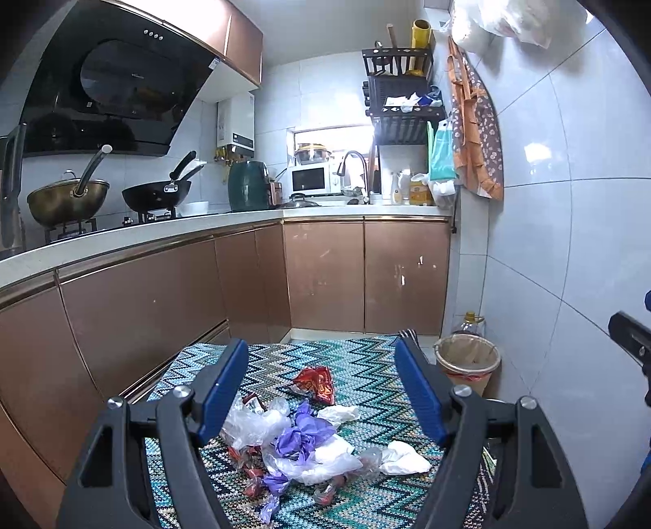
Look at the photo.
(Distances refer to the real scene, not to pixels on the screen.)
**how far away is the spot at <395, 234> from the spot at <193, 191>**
A straight line from the spot at <193, 191> to the spot at <395, 234> would be 124 cm long.

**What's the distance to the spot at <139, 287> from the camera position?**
The distance from the camera to the spot at <139, 287> is 51 cm.

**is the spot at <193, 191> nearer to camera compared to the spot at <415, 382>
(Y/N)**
N.

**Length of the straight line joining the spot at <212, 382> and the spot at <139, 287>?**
As the crow flies, the spot at <212, 382> to the spot at <139, 287> is 60 cm.

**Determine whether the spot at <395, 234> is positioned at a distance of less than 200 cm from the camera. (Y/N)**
Y.

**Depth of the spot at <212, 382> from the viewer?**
The depth at the spot at <212, 382> is 8 cm.

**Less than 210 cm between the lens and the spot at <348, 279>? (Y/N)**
Y.

